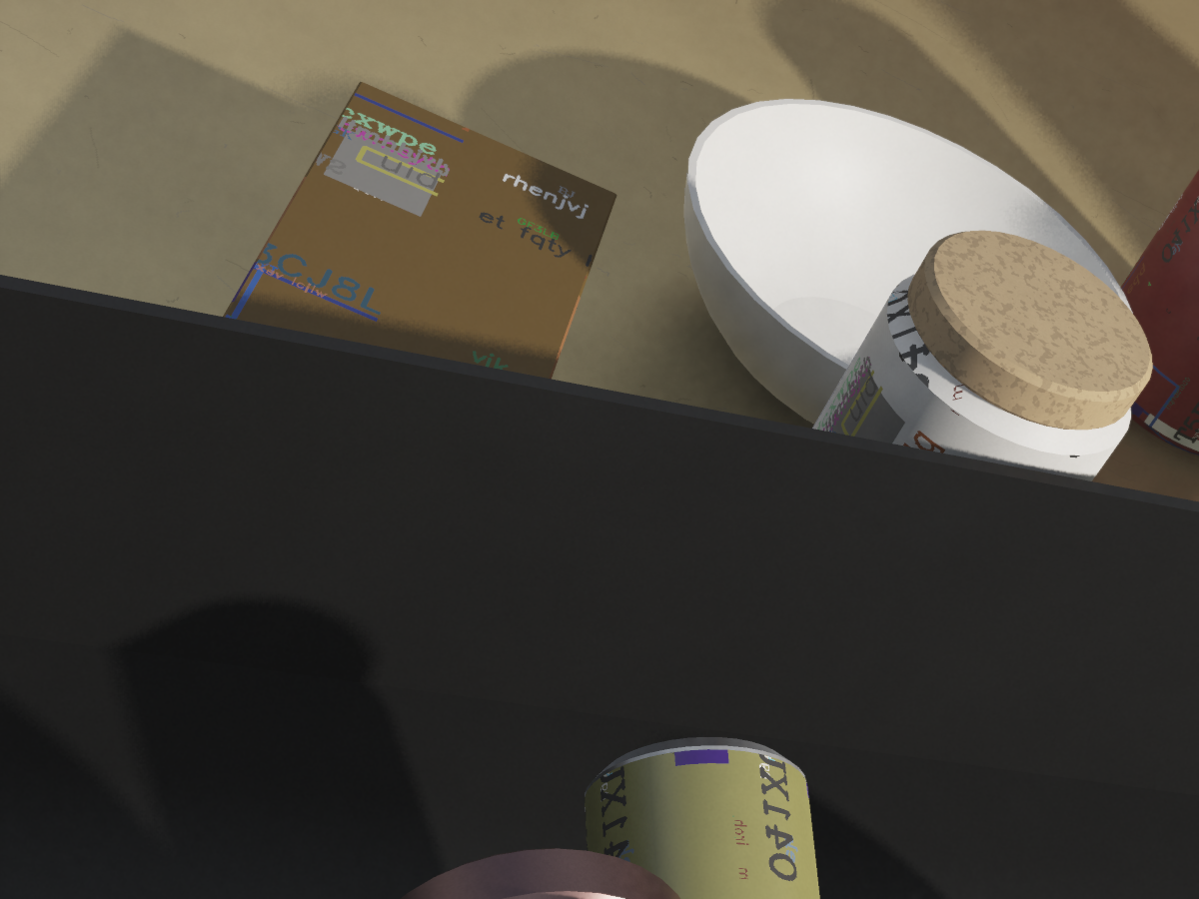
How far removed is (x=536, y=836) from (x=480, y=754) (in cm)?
2.9

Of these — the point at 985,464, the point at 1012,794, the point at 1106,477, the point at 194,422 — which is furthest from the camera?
the point at 1106,477

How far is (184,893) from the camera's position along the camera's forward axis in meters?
0.553

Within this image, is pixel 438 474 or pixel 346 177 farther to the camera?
pixel 346 177

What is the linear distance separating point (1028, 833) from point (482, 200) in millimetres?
261

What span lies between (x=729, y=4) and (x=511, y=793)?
0.497 meters

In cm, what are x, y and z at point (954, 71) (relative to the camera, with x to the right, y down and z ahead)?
(16.5, -17.6, 104.1)

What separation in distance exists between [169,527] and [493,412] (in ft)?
0.293

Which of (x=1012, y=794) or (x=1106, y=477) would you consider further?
(x=1106, y=477)

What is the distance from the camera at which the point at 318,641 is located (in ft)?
2.004

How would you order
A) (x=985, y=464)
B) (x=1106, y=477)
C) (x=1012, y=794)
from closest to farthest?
(x=985, y=464), (x=1012, y=794), (x=1106, y=477)

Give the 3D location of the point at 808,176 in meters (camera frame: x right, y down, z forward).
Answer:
(0.080, -0.105, 0.859)

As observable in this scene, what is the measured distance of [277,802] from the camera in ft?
1.916

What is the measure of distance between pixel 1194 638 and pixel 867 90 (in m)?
0.399

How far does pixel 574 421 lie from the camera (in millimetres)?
567

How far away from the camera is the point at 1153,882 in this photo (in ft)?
2.248

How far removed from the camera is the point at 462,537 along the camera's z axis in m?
0.590

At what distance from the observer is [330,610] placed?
1.978 feet

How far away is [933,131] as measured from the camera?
3.250ft

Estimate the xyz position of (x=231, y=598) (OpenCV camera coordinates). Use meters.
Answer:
(-0.098, 0.040, 0.594)

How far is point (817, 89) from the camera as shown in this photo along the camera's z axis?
0.979m

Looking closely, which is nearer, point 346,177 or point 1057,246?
point 346,177

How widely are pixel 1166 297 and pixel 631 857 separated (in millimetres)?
433
